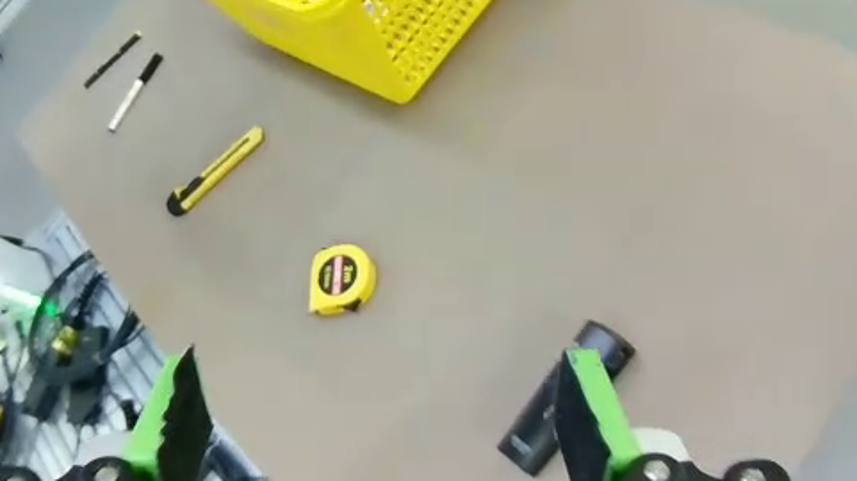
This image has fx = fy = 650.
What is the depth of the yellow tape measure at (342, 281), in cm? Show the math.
Actual span ≈ 6.2 cm
Opposite edges: (342, 244), (342, 312)
Span in pixels = 312 − 244 = 68 px
Distance = focal length × actual span ÷ span in pixels = 650 × 6.2 ÷ 68 = 59.3 cm
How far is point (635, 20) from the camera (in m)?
0.585
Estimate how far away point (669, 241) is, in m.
0.467
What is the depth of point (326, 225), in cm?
62.7
